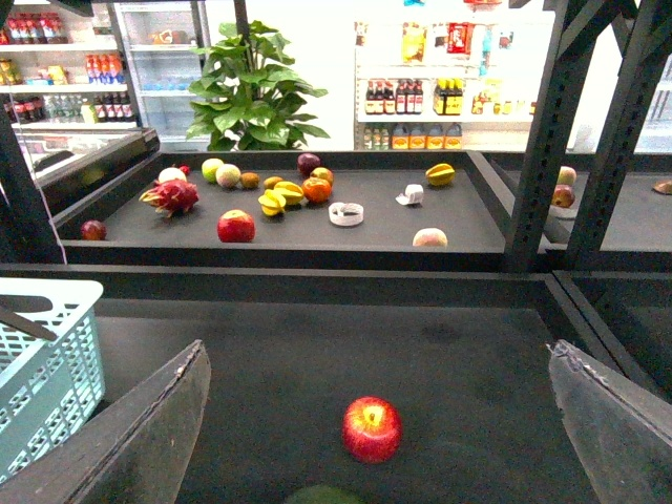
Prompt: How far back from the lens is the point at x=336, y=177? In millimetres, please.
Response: Around 1463mm

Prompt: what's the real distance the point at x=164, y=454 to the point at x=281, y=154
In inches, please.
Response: Around 61in

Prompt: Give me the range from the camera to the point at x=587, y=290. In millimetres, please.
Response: Around 813mm

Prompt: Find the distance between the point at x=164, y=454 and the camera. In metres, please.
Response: Around 0.08m

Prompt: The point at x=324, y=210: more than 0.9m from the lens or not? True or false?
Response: True

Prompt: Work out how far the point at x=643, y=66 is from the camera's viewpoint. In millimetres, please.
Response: Around 645mm

